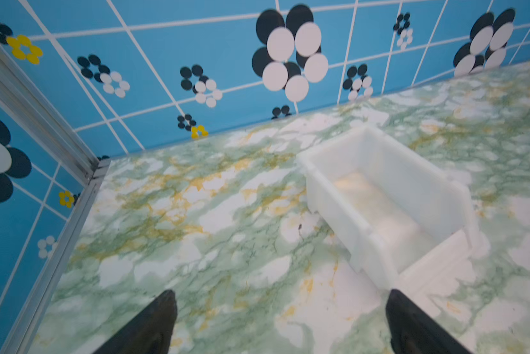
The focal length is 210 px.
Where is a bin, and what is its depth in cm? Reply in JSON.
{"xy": [388, 205], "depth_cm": 30.5}
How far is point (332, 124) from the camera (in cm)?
45.0
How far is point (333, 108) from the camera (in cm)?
49.0
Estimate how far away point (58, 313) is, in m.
0.252
